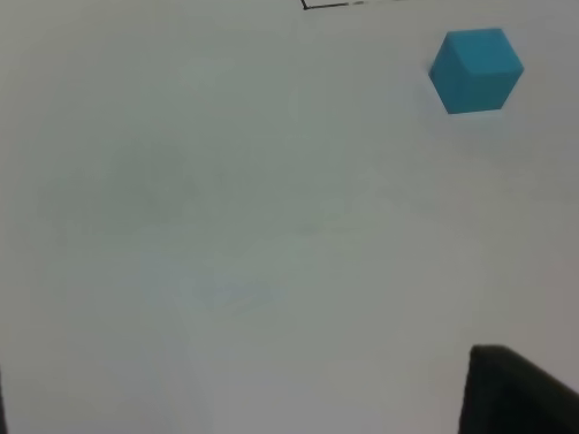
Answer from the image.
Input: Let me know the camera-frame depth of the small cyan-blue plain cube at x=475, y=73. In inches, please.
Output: 17.4 inches
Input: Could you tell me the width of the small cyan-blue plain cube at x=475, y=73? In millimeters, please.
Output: 59 millimeters
